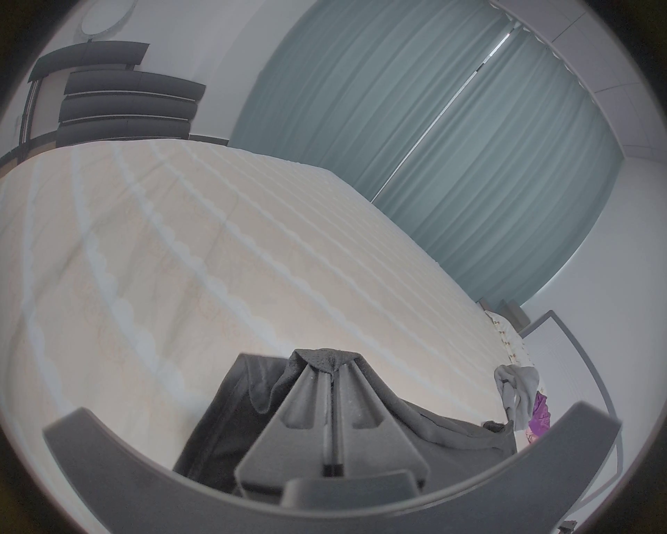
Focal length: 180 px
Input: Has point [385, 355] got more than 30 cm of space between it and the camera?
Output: No.
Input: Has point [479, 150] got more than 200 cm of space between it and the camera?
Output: No.
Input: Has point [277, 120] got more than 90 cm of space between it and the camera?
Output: Yes.
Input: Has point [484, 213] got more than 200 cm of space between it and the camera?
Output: No.
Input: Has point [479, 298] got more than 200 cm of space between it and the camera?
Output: No.
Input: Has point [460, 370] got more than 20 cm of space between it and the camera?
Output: Yes.
